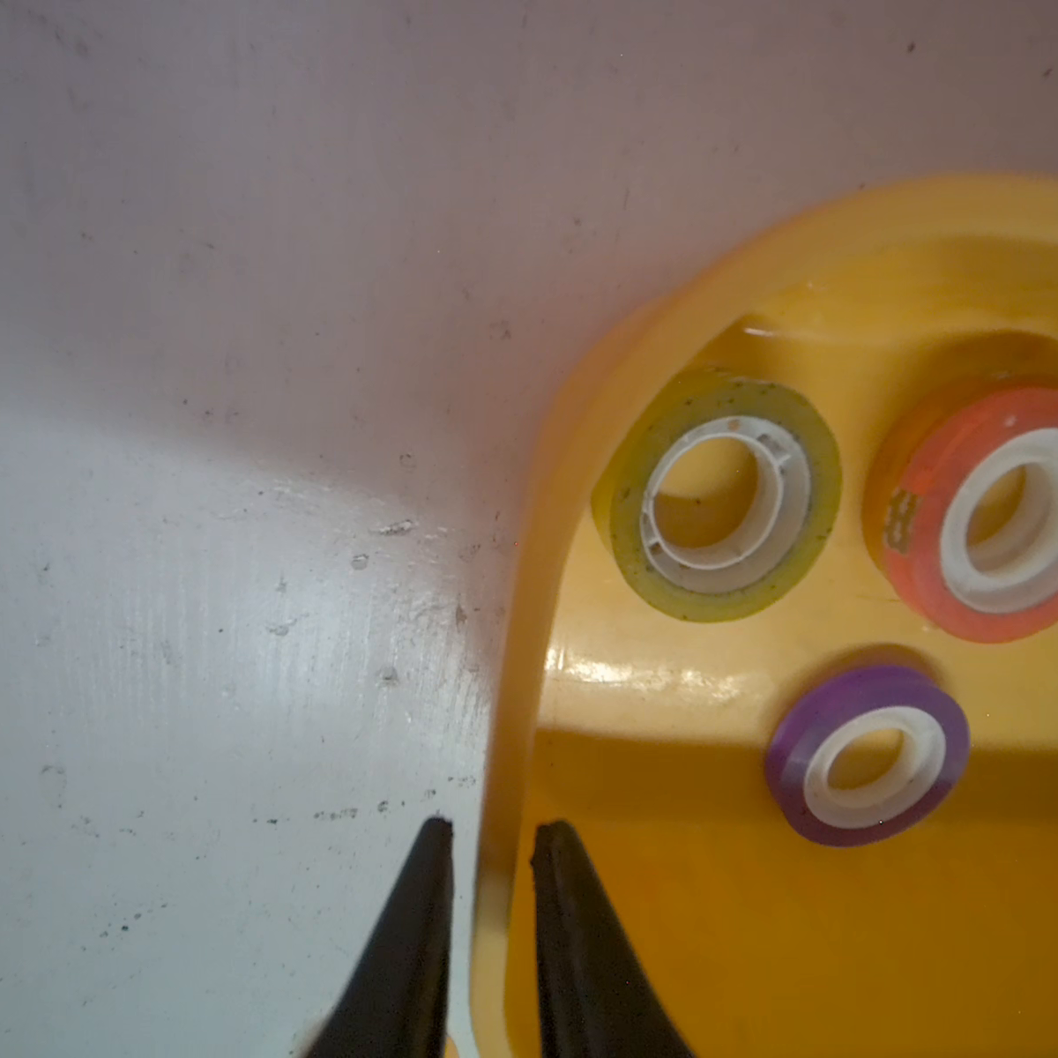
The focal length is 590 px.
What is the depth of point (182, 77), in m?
0.11
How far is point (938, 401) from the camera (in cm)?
13.4
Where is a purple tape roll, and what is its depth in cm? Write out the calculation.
Position in the image: (880, 696)
Opposite edges: (783, 810), (951, 698)
Span in the image = sqrt((951 - 783)**2 + (810 - 698)**2) = 202 px
Actual span ~ 5.3 cm
Depth = focal length * actual span / span in the image = 590 * 5.3 / 202 = 15.5 cm
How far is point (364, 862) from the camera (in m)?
0.17
